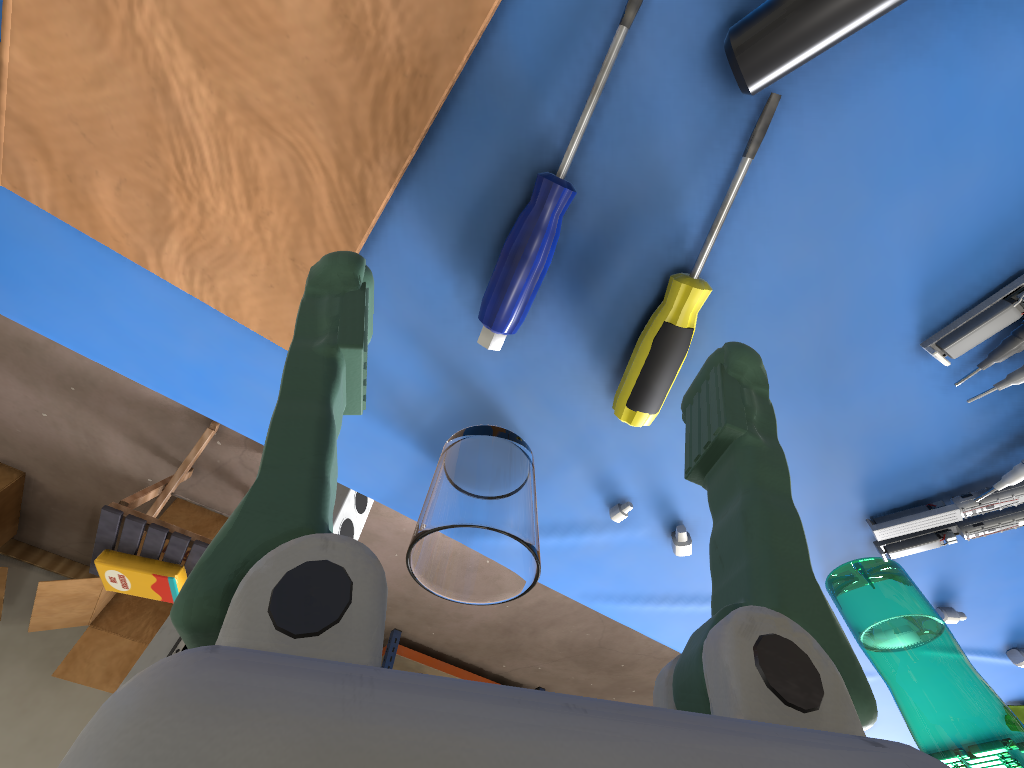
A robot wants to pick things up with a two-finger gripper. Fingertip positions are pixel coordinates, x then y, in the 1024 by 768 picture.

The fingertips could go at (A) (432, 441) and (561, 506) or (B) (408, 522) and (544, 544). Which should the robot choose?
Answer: B

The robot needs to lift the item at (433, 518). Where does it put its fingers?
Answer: [[408, 517], [547, 534]]

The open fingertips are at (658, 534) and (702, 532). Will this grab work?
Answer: Yes

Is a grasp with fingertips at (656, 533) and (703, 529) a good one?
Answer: Yes

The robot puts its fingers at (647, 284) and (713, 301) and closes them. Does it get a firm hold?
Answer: Yes

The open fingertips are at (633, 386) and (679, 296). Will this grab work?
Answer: No

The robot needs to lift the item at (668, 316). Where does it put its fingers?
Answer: [[650, 270], [720, 289]]

